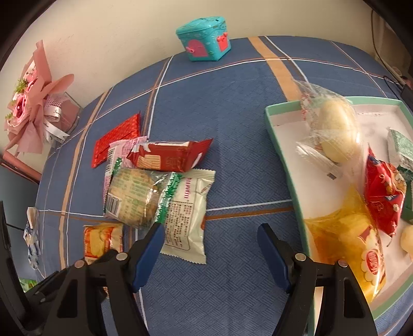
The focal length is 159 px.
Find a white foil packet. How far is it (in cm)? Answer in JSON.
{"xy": [186, 220], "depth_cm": 13.0}
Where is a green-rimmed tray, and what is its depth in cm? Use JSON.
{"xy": [286, 165], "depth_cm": 10.9}
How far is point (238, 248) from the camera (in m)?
0.13
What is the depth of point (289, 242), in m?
0.12
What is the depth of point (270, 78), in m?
0.18
